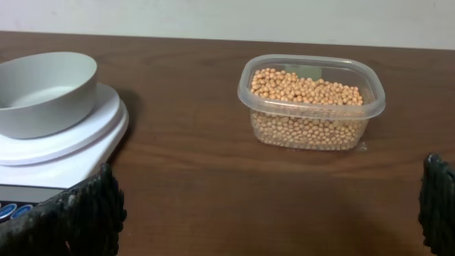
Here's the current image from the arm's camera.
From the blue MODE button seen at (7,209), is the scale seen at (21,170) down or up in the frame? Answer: Up.
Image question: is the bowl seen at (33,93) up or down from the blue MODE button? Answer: Up.
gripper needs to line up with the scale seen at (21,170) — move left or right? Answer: Left.
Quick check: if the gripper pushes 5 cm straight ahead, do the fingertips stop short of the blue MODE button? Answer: Yep.
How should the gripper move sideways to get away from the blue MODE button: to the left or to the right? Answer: Right.
